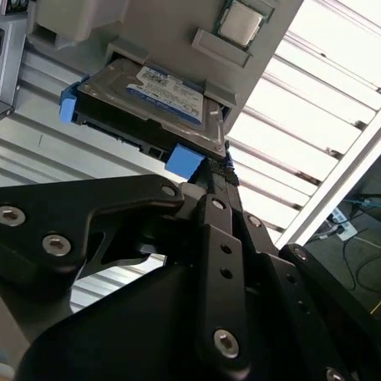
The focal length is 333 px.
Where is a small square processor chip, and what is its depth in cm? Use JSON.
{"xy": [244, 18], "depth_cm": 29.4}
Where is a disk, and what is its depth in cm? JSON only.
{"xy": [154, 103], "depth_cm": 23.0}
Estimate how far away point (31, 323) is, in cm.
6.5
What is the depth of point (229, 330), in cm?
6.7
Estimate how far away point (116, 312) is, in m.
0.068
